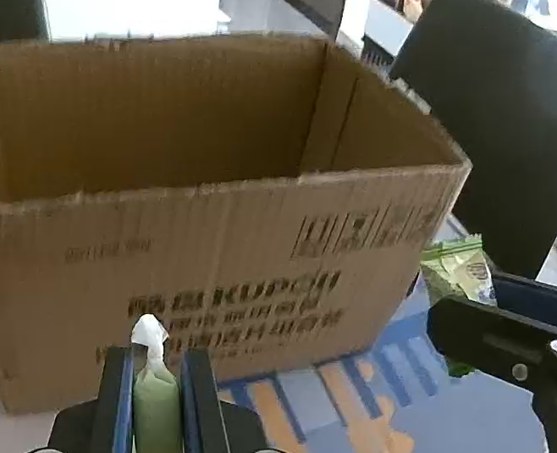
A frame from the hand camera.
In camera coordinates, the spot at <350, 83> has a depth of 12.7 inches.
In camera coordinates, the spot at <339, 188> has a depth of 8.3 inches.
In camera coordinates, the spot at <487, 26> has a depth of 29.6 inches.
In camera coordinates, the spot at <175, 315> has a depth of 8.9 inches.
In camera coordinates, the spot at <306, 287> has a depth of 9.8 inches.
